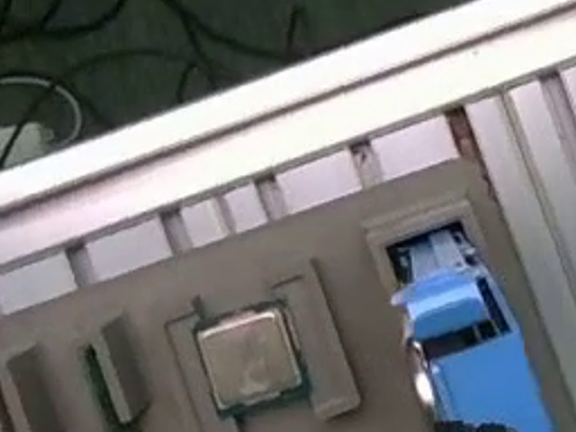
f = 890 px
Does the width of the processor chip at column 248, row 352 exceed 1 cm? Write 1 for yes and 0 for no. Answer: 1
Tell me the distance from the camera to the processor chip at column 248, row 352. Use centimetres. A rough figure will do. Answer: 33 cm or so.
